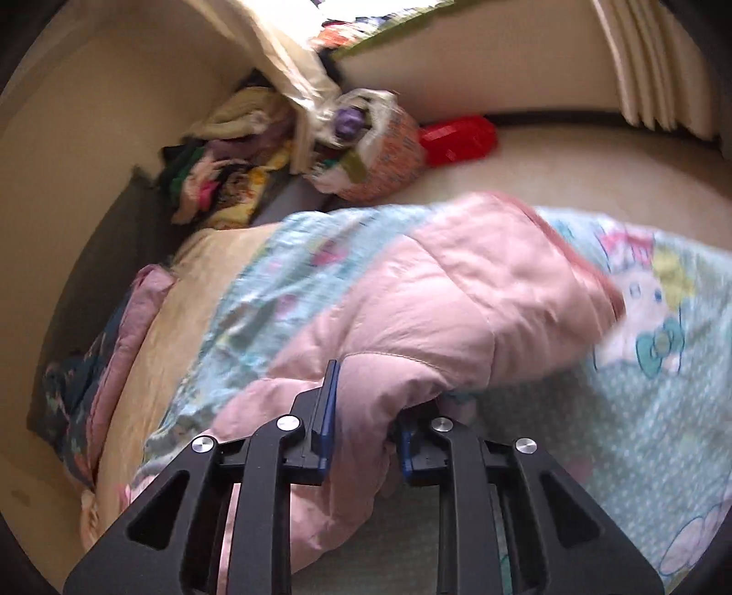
**Question:** distance from the surface at x=451, y=117 to the surface at x=315, y=82? A rough figure will do.
**Answer:** Roughly 72 cm.

**Question:** Estimate the distance between the camera and the surface at x=486, y=381. A rough figure will do.
**Answer:** Roughly 8 cm.

**Question:** Tell me if the surface at x=315, y=82 is farther away than the surface at x=207, y=276. (yes/no)
**Answer:** Yes.

**Question:** What's the distance to the surface at x=537, y=102 from the camera position? A rough figure will do.
**Answer:** Roughly 84 cm.

**Question:** Please tell me the depth of the surface at x=362, y=175 as seen from the camera. A rough figure will do.
**Answer:** Roughly 112 cm.

**Question:** I'd like the distance from the camera to the surface at x=344, y=194. A rough figure will do.
**Answer:** Roughly 122 cm.

